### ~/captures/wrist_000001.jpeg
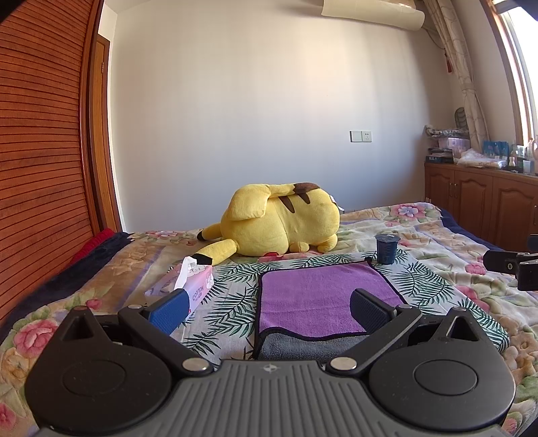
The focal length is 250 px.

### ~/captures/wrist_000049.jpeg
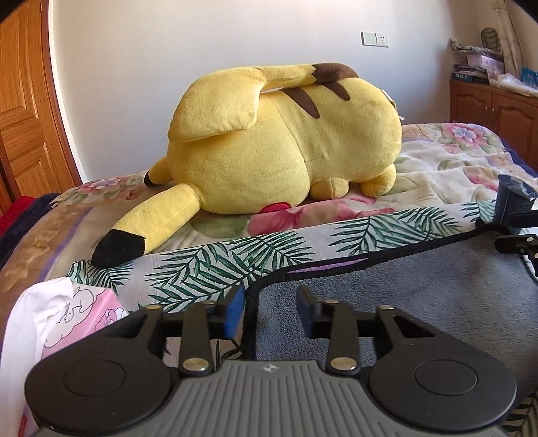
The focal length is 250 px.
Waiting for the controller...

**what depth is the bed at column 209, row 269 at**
Approx. 25.1 centimetres

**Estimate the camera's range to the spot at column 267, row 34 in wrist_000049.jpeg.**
Approx. 100.7 centimetres

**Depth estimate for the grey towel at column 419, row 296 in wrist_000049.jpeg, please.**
Approx. 17.5 centimetres

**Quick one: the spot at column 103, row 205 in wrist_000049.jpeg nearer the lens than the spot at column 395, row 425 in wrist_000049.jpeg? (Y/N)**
N

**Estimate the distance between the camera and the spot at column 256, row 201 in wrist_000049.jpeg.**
Approx. 34.3 centimetres

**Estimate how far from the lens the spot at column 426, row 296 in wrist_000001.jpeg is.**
Approx. 43.8 centimetres

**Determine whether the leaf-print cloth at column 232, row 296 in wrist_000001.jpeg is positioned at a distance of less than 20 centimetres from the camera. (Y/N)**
N

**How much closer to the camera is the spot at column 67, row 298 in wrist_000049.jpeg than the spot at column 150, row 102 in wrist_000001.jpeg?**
142.6 centimetres

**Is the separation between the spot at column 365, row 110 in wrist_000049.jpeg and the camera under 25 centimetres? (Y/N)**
N

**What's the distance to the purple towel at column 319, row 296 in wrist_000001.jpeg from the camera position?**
Approx. 49.0 centimetres

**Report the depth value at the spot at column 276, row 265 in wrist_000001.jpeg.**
Approx. 66.5 centimetres

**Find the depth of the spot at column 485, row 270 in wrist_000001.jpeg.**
Approx. 50.8 centimetres

